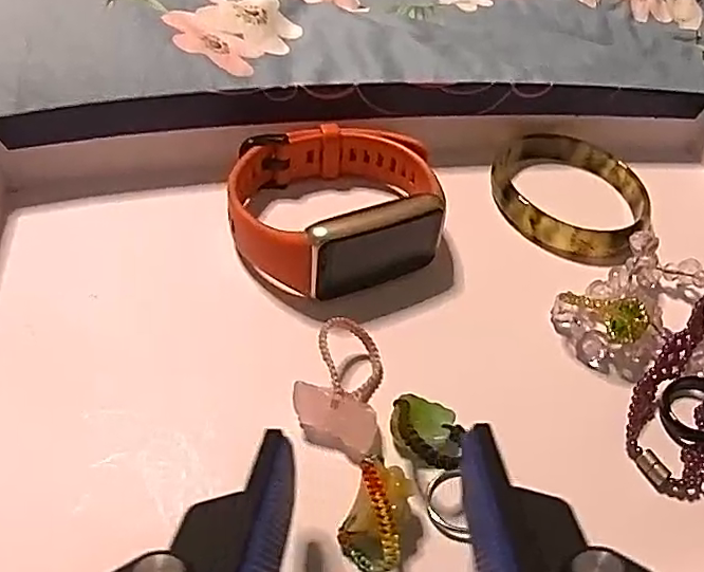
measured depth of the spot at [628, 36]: 61.2 centimeters
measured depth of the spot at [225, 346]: 17.3 centimeters
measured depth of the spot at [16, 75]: 35.3 centimeters
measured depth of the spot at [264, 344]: 17.4 centimeters
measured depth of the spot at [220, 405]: 16.0 centimeters
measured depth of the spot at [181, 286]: 18.6 centimeters
